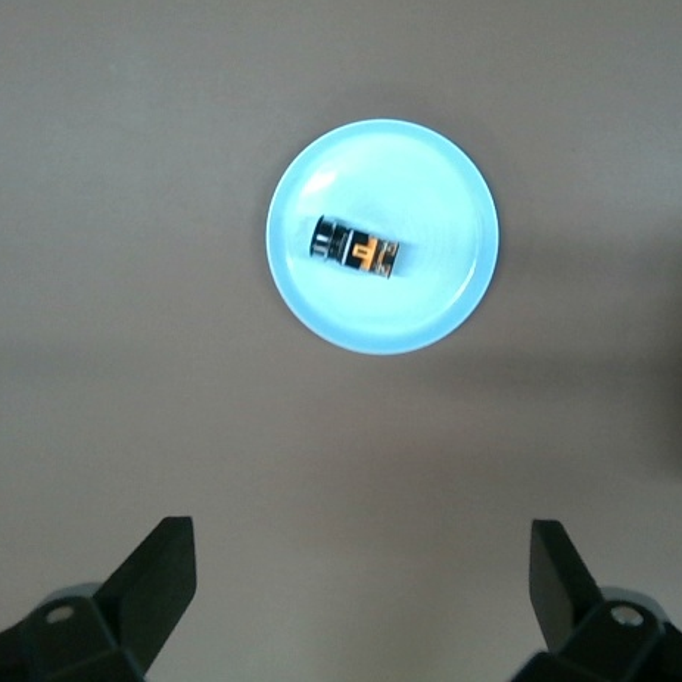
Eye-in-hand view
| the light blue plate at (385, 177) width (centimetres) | 18.5 |
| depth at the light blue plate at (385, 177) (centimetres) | 45.7 |
